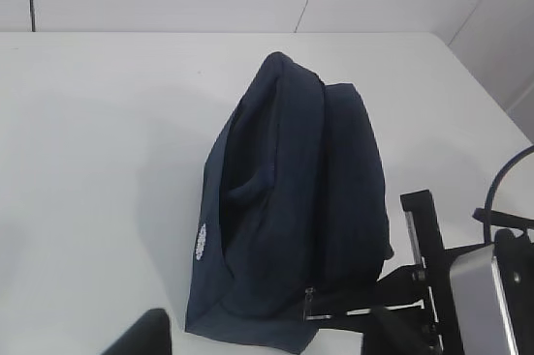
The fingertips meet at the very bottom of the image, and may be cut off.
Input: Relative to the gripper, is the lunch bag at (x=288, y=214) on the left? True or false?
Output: False
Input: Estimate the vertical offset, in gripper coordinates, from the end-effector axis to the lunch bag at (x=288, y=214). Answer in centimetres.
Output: 3.2 centimetres down
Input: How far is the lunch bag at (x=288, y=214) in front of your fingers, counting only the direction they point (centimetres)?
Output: Around 17.7 centimetres
